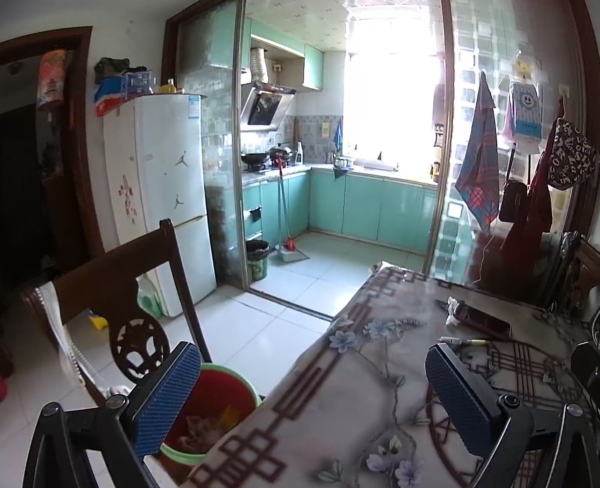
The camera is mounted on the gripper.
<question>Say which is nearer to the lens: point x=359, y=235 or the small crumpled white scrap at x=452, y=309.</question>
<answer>small crumpled white scrap at x=452, y=309</answer>
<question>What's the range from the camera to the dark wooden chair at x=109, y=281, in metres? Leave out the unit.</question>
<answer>0.481</answer>
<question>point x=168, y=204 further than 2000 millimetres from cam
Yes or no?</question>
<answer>No.</answer>
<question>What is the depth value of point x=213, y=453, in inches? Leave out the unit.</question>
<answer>11.6</answer>
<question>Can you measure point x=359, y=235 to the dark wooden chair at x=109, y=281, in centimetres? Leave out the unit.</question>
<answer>268.5</answer>
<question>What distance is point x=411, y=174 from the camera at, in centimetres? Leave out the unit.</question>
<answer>268.9</answer>
